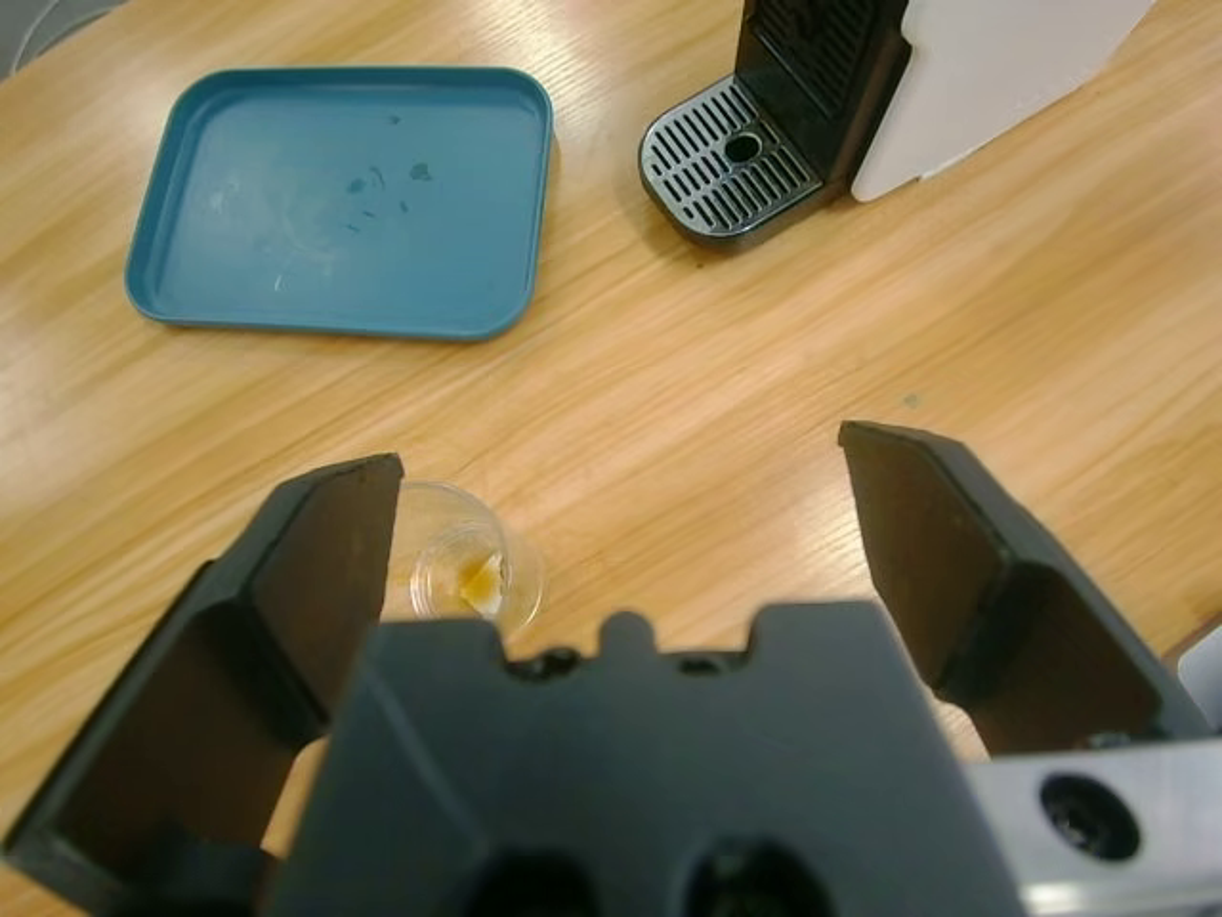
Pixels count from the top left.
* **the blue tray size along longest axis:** 240 mm
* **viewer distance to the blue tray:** 334 mm
